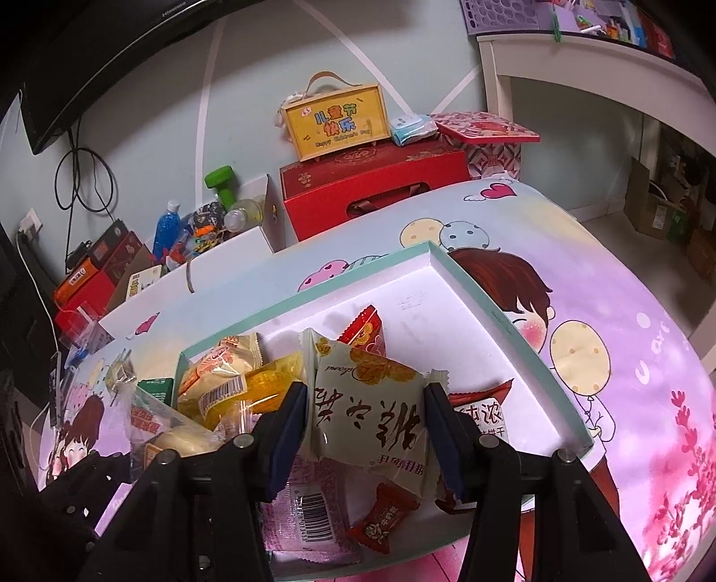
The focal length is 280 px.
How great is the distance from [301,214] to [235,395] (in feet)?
1.054

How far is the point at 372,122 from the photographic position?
1.528 feet

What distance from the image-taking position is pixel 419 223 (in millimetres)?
327

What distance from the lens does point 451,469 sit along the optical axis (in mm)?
73

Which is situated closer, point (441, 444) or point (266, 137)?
point (441, 444)

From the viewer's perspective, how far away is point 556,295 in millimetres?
207

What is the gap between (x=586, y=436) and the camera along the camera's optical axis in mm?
113

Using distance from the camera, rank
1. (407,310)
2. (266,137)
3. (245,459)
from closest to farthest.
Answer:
(245,459) → (407,310) → (266,137)

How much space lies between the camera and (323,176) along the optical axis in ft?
1.428

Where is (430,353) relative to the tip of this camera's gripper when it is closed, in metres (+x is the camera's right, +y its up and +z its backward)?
(0.053, 0.007, -0.083)

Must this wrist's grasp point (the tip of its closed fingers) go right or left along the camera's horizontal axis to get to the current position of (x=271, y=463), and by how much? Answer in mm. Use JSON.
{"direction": "left", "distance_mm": 28}

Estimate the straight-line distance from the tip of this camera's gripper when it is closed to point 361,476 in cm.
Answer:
7.8

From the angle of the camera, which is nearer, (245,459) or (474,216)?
(245,459)

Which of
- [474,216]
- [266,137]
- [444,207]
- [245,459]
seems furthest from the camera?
[266,137]

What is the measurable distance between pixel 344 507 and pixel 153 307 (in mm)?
446

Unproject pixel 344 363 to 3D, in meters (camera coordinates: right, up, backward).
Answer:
(-0.008, -0.021, -0.119)

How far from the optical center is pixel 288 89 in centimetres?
43.9

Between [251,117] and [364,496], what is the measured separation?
69.1cm

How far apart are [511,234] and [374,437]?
0.275 m

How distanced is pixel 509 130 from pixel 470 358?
506mm

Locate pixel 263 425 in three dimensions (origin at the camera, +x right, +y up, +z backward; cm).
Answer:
(-3.4, -3.8, -8.6)

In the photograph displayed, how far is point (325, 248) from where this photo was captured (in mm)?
356

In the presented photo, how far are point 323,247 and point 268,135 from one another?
0.389 meters

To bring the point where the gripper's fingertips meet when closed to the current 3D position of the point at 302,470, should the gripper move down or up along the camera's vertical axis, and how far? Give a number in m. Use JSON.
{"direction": "down", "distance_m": 0.051}

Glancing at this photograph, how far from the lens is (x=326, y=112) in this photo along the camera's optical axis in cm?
43.0

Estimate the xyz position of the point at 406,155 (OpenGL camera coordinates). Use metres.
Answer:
(0.078, 0.288, -0.428)

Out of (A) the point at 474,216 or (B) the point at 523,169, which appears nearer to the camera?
(A) the point at 474,216
